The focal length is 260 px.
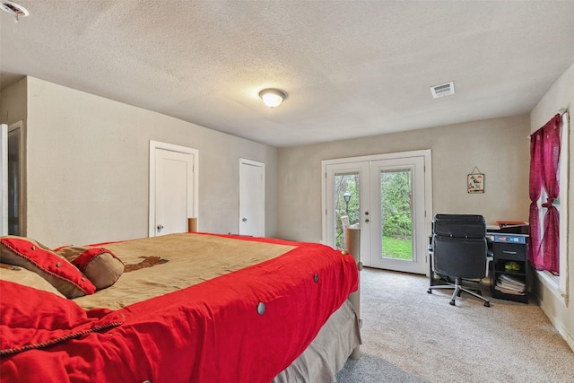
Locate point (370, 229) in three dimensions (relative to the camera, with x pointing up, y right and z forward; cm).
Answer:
(-68, 151, 471)

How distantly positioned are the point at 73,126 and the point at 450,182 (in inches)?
197

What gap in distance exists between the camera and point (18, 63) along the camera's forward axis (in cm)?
222

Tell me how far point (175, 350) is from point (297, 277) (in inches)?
28.6

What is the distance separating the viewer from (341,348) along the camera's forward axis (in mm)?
1756

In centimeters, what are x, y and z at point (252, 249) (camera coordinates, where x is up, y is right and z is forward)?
(-42, -25, 190)

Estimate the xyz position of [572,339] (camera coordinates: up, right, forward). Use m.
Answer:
(-1.20, 2.31, 2.12)

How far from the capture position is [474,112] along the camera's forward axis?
3531mm

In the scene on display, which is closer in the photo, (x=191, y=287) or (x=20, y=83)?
(x=191, y=287)

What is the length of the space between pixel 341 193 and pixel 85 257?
4.40 m

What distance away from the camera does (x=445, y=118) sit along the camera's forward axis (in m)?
3.80

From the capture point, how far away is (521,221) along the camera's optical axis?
142 inches

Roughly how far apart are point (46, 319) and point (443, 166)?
471 centimetres

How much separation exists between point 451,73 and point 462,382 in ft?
8.14

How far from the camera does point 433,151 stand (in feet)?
13.9

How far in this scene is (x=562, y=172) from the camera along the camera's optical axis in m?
2.41

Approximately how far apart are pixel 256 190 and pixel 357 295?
11.4ft

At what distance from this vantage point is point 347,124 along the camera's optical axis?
4027 millimetres

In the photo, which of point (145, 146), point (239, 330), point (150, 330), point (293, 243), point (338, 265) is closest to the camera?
point (150, 330)

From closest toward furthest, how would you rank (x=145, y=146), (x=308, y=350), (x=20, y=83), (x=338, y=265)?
1. (x=308, y=350)
2. (x=338, y=265)
3. (x=20, y=83)
4. (x=145, y=146)

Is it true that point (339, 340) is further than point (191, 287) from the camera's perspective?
Yes

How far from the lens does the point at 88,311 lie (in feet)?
2.72
